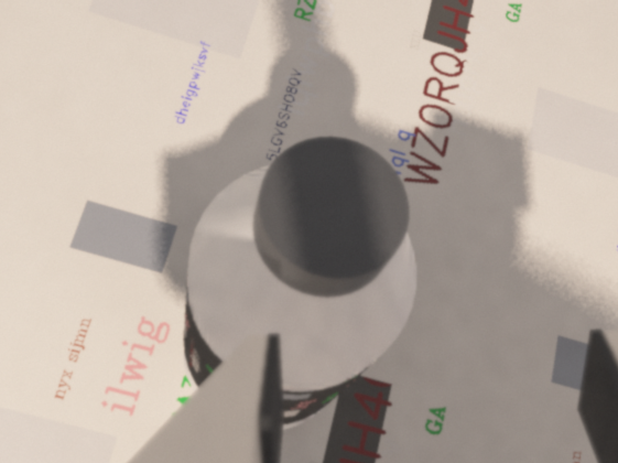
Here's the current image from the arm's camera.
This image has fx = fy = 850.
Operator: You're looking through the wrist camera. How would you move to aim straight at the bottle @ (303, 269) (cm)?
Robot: 2.2 cm left / 0.3 cm up
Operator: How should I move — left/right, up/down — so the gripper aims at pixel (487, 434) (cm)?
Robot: 3.5 cm right / 11.3 cm down
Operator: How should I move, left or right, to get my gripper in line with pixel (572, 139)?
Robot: right
